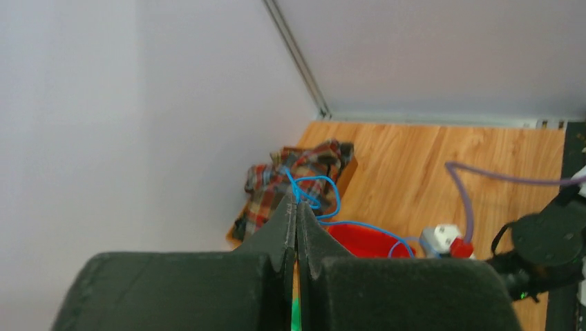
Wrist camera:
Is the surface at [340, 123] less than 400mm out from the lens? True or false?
false
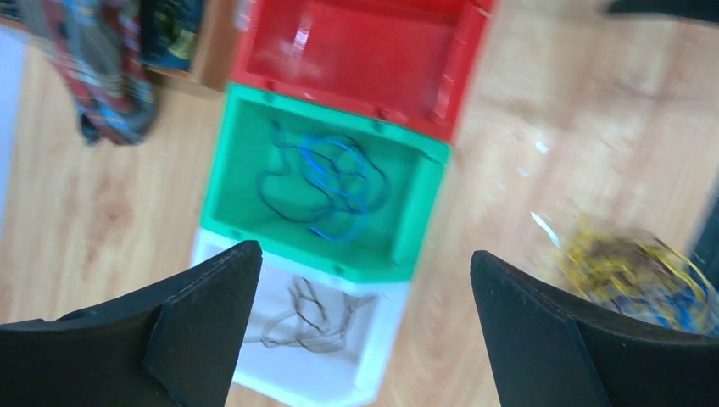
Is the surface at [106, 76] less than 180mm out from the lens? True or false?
false
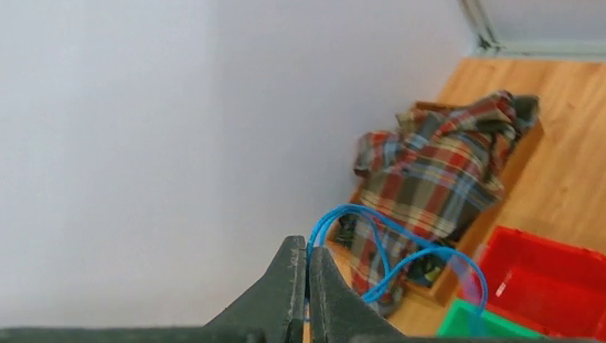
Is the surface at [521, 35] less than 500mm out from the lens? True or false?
false
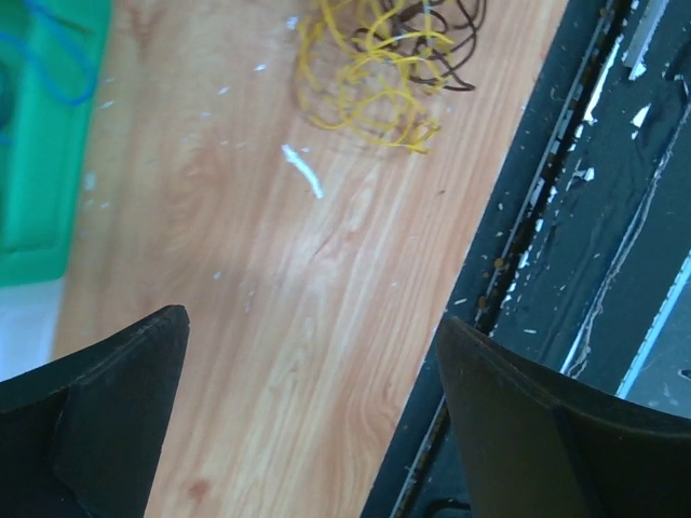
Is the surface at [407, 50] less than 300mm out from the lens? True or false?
true
